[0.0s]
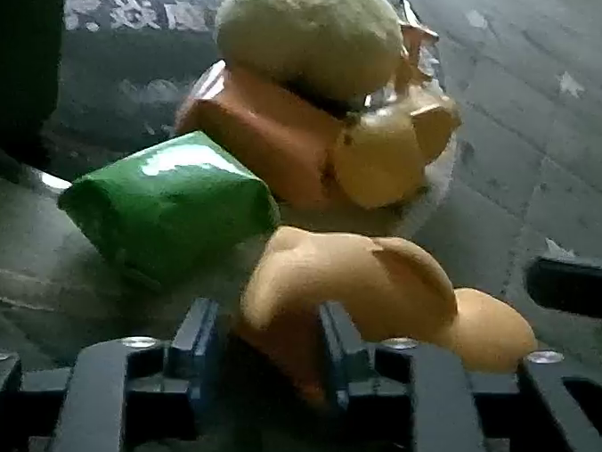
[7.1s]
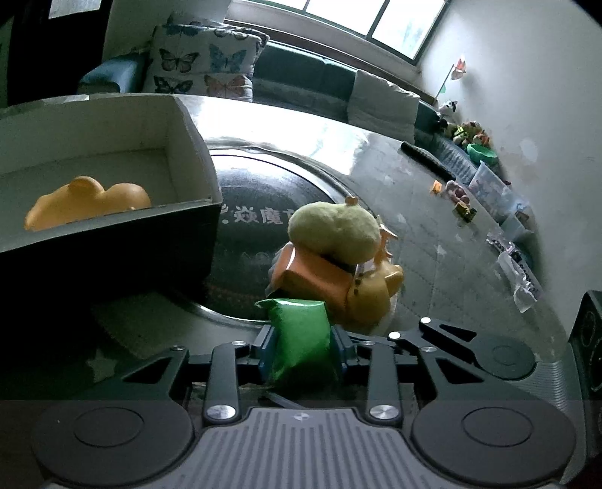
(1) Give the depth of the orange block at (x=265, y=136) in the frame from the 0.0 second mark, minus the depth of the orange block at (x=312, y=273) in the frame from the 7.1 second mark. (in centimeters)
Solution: 3.2 centimeters
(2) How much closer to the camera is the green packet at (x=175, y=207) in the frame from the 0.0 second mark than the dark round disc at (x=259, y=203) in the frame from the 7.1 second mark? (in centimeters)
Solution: 8.7 centimeters
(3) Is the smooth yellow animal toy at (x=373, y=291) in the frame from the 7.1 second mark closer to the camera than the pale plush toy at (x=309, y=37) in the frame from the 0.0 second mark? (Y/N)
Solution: Y
